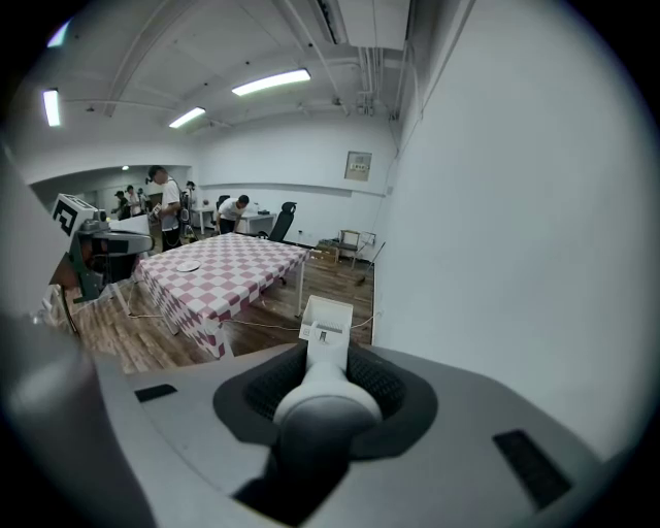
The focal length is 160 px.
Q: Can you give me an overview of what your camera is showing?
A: I see a white-walled room with a wood-look floor and bright ceiling lights, through a round wide-angle view. A table with a checkered cloth and a white plate on it stands in the middle, with people and office chairs farther back. Grey and black machine parts fill the bottom of the view.
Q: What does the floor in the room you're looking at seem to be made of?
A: It seems to be made of wood or wood-look planks.
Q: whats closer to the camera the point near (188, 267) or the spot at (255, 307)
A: The point near (188, 267).
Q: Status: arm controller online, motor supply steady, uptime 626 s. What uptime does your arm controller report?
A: 626 s
